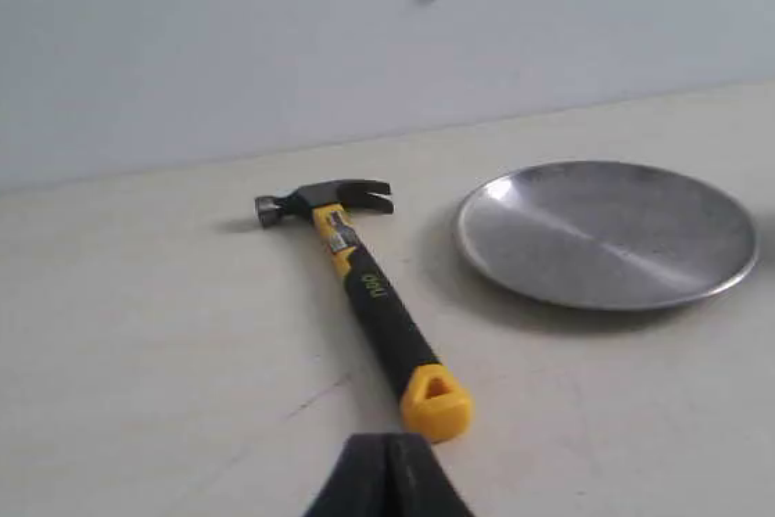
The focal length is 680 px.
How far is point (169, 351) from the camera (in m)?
0.454
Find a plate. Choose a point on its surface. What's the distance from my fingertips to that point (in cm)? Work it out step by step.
Where the fingertips would meet: pixel (393, 483), depth ≈ 12.0 cm
Plate: pixel (607, 233), depth ≈ 49.6 cm
Forward = object depth - fingertip depth = 49.6 - 12.0 = 37.6 cm
Right of the fingertips ≈ 16.0 cm
Down from the fingertips ≈ -8.1 cm
Straight-line distance = √(forward² + right² + down²) = √(37.6² + 16.0² + (-8.1)²) = 41.7 cm
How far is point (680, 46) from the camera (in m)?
0.718
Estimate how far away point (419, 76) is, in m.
0.685
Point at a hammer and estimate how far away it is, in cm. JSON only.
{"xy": [366, 297], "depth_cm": 41.9}
